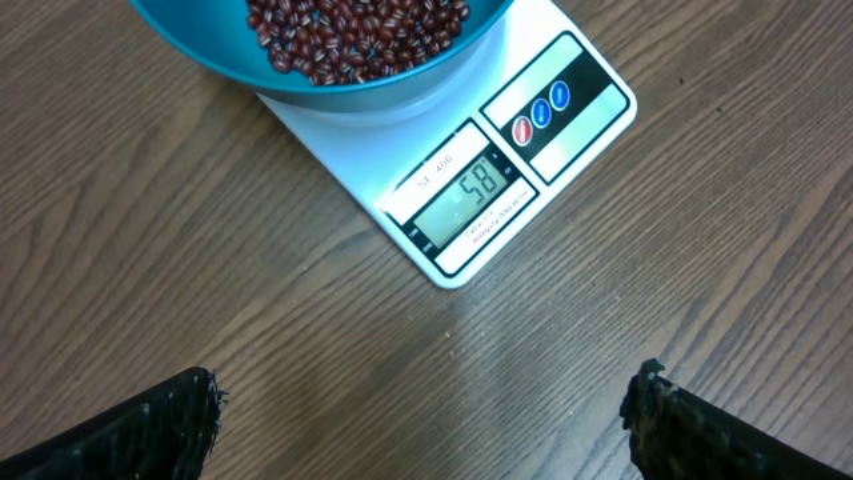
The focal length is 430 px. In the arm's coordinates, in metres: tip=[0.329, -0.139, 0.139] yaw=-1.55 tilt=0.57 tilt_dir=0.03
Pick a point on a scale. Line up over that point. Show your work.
Scale: pixel (455, 162)
Where the gripper would land: (427, 332)
Error right in the picture ≈ 0.013 m
Error up in the picture ≈ 0.091 m
Picture right, in the arm's axes = (cos(yaw), sin(yaw)) = (cos(-1.55), sin(-1.55)) = (0.021, -1.000)
Picture up, in the arm's axes = (-sin(yaw), cos(yaw)) = (1.000, 0.021)
Move = error right × picture right + error up × picture up = 0.013 × (0.021, -1.000) + 0.091 × (1.000, 0.021) = (0.091, -0.011) m
Target = tip + move = (0.329, -0.139) + (0.091, -0.011) = (0.420, -0.150) m
Distance to move = √(0.091² + (-0.011)²) = 0.092 m
Lined up already (within 0.02 m)? 0.092 ≥ 0.02, so no
